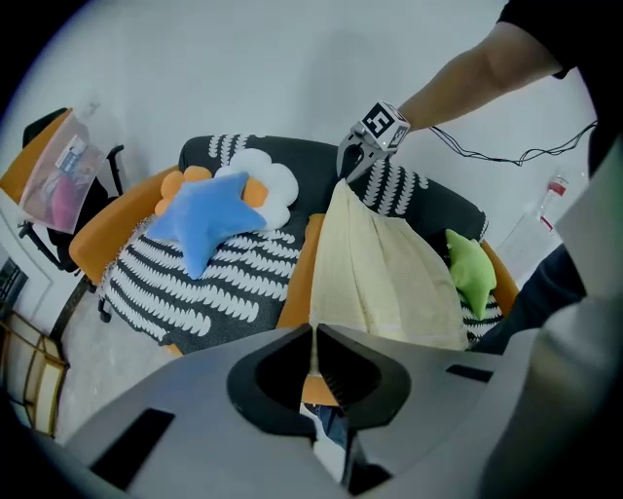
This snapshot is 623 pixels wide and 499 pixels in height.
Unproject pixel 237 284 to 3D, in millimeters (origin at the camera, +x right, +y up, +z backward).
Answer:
(-179, -80, -324)

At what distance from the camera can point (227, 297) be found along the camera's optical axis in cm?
29.5

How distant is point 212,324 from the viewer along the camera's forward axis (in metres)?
0.253

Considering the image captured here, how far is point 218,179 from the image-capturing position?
14.99 inches

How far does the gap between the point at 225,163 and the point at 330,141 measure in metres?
0.428

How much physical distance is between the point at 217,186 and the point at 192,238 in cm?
16.4

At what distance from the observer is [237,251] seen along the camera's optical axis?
1.306 ft

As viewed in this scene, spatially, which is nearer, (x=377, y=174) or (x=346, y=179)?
(x=346, y=179)

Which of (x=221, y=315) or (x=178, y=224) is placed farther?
(x=178, y=224)

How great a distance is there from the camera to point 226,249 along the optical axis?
0.402 metres

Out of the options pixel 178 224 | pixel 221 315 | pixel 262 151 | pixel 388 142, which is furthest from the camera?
pixel 262 151

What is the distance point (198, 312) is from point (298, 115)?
0.683 meters

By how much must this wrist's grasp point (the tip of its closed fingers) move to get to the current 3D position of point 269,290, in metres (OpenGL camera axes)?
(-0.111, -0.043, -0.226)

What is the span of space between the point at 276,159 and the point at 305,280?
46.6 centimetres

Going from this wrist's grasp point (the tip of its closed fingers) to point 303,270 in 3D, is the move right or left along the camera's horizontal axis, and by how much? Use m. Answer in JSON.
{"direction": "left", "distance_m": 0.026}

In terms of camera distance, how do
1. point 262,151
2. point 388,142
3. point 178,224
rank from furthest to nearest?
point 262,151
point 178,224
point 388,142

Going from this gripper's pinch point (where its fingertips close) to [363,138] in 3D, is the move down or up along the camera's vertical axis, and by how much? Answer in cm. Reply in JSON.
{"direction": "up", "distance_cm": 29.9}

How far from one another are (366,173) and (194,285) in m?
0.645

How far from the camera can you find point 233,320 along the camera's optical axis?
276 millimetres

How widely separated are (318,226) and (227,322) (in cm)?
33.2

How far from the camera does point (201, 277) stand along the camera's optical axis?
32.4 centimetres

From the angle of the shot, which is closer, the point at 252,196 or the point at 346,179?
the point at 346,179

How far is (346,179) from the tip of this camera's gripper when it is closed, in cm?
34.1

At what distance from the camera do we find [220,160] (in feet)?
1.617

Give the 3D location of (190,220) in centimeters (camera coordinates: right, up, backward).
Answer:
(-30.8, 7.5, -30.5)

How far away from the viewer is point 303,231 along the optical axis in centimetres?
51.9

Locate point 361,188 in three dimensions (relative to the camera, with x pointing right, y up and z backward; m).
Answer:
(0.185, 0.233, -0.513)
